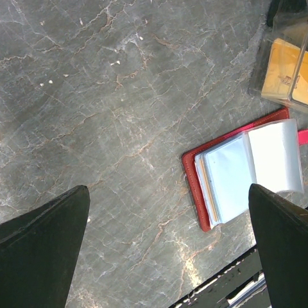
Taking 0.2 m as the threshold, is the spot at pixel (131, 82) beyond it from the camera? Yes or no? Yes.
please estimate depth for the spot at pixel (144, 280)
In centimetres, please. The camera sees the spot at pixel (144, 280) at a depth of 31.7 cm.
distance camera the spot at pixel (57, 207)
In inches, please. The camera sees the spot at pixel (57, 207) at a depth of 4.4 in.
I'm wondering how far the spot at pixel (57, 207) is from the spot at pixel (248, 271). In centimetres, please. In the real scene, the spot at pixel (248, 271) and the spot at pixel (57, 207) are separated by 35.5 cm, point to point.
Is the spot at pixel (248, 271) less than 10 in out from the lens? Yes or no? No.
